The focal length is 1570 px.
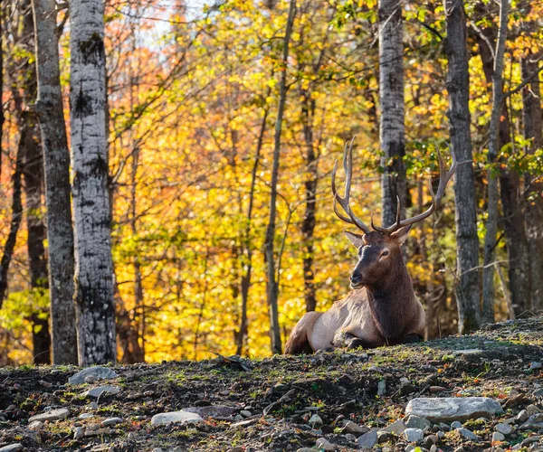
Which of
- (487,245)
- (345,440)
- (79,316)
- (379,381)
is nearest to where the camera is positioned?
(345,440)

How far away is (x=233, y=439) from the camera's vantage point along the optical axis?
8.91 metres

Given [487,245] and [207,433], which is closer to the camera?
[207,433]

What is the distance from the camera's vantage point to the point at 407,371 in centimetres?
1096

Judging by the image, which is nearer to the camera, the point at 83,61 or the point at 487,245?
the point at 83,61

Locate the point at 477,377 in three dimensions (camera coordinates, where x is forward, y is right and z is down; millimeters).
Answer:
(10617, 1390, 1023)

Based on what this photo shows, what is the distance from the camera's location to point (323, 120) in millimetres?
42125

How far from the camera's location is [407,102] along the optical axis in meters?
40.5

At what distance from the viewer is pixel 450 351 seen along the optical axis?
11828 mm

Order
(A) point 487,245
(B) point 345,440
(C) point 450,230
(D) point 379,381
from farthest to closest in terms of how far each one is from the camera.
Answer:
1. (C) point 450,230
2. (A) point 487,245
3. (D) point 379,381
4. (B) point 345,440

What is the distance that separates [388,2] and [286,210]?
71.3 feet

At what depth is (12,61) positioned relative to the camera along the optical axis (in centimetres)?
3597

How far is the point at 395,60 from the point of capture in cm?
2219

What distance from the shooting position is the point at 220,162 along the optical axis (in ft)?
143

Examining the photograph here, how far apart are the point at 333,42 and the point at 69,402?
30567 mm

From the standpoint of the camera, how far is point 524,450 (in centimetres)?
808

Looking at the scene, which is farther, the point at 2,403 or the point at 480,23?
the point at 480,23

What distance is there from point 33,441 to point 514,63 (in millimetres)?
26055

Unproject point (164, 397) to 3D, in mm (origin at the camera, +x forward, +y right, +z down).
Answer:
(10484, -715, 1143)

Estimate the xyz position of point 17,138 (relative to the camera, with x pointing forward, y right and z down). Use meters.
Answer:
(41.16, -6.64, -2.29)

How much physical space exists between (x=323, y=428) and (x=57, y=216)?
12059 millimetres

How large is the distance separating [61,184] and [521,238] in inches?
507

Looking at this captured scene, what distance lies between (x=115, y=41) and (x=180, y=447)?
26.5 meters
